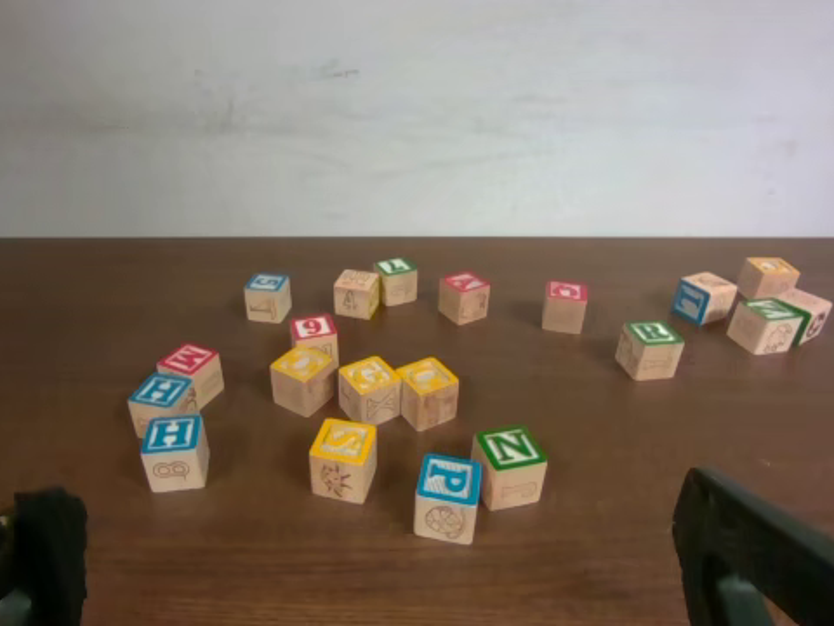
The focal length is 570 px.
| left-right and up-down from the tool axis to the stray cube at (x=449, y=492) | Right 1.7 inches / down 5.1 inches. |
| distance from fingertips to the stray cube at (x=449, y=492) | 7.6 inches. |
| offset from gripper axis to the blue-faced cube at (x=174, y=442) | Left 4.0 inches / down 4.9 inches. |
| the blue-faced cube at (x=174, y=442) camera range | 12.1 inches. |
